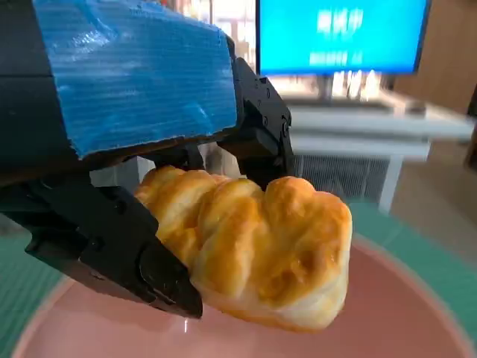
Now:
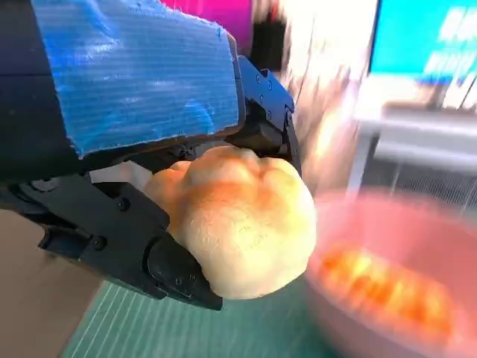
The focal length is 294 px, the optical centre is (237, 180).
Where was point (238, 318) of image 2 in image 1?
out of view
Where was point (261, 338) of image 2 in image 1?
out of view
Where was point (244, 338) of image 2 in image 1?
out of view
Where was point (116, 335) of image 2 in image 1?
out of view
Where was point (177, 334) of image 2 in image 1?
out of view
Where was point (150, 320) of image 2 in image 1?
out of view
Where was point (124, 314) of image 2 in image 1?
out of view
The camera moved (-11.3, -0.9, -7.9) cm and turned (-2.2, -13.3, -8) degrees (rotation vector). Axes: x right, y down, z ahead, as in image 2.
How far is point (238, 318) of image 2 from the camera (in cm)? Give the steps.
Match in image 1: out of view, so can't triangulate
Estimated depth ≈ 28.2 cm
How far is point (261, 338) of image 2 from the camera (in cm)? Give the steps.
Match in image 1: out of view, so can't triangulate
Estimated depth ≈ 26.3 cm
